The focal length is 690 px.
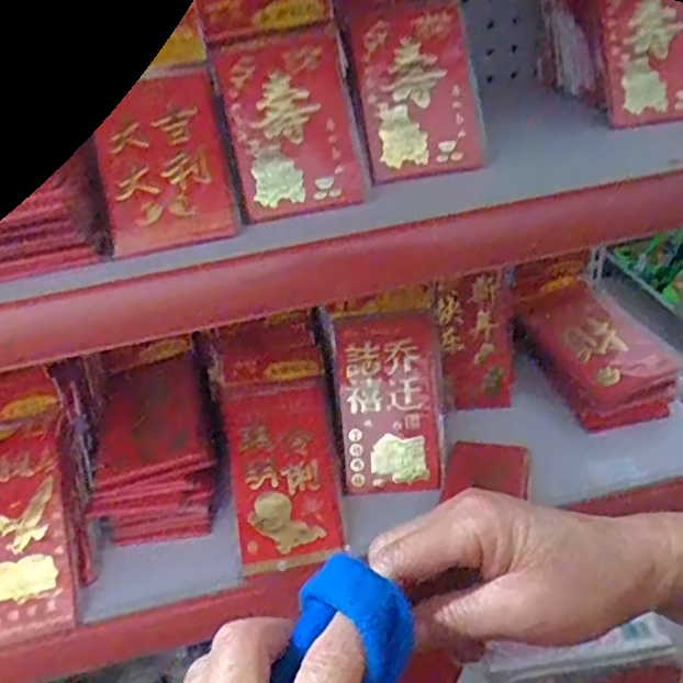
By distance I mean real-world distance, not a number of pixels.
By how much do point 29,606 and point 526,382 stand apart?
1.665 feet

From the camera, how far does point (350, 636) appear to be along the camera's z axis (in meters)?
0.235

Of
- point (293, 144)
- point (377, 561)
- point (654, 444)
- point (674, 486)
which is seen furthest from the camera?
point (654, 444)

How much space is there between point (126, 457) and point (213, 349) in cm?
12.8

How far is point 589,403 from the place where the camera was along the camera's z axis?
0.699 m

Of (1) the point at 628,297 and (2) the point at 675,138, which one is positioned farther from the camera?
(1) the point at 628,297

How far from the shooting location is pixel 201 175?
0.443 meters

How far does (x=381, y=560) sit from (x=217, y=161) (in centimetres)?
27.9

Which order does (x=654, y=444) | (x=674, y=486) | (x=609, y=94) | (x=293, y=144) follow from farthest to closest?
(x=654, y=444)
(x=674, y=486)
(x=609, y=94)
(x=293, y=144)

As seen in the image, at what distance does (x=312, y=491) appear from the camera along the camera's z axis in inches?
24.03

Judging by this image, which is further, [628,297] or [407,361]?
[628,297]

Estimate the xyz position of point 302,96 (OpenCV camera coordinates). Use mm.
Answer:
(-26, -164, 461)

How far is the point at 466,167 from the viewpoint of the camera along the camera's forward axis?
1.586ft

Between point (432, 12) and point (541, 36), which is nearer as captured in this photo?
point (432, 12)

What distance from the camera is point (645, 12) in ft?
1.688

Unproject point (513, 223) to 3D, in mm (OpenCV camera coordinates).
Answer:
(184, -127, 738)

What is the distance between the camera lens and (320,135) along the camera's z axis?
0.460 metres

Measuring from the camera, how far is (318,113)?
0.461 metres

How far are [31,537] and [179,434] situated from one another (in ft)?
0.485

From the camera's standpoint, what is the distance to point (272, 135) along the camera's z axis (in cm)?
45.7

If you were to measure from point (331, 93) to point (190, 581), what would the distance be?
40.9 cm

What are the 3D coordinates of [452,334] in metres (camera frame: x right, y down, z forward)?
(0.118, -0.008, 0.725)

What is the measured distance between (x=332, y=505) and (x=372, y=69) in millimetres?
359
